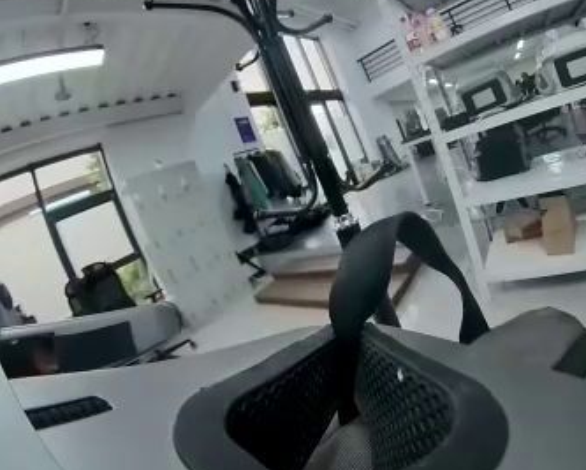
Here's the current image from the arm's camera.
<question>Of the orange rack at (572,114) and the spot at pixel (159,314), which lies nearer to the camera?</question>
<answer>I'd need a view that shows the orange rack, and this one doesn't.</answer>
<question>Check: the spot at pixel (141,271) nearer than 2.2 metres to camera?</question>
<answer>no</answer>
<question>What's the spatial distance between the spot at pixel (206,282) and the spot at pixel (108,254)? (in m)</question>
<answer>The vector from the spot at pixel (206,282) to the spot at pixel (108,254) has a length of 1.34 metres.</answer>
